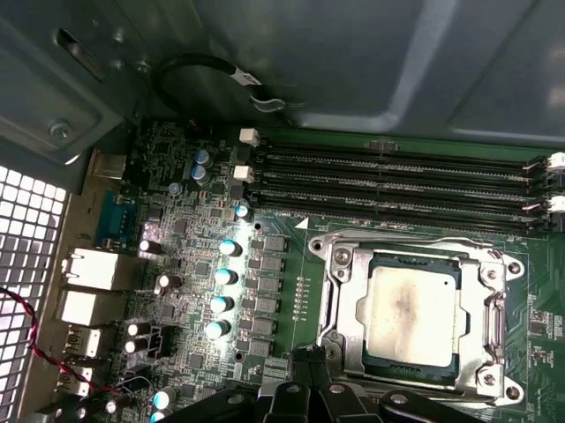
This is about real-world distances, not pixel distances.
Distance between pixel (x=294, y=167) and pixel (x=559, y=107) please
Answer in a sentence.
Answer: The actual distance between pixel (x=294, y=167) and pixel (x=559, y=107) is close to 11.9 cm.
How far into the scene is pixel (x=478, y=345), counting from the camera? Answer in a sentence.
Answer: The camera depth at pixel (x=478, y=345) is 15.5 cm.
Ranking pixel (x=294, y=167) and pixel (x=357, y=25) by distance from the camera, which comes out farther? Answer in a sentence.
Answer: Of the pair pixel (x=294, y=167) and pixel (x=357, y=25), the one farther out is pixel (x=294, y=167).
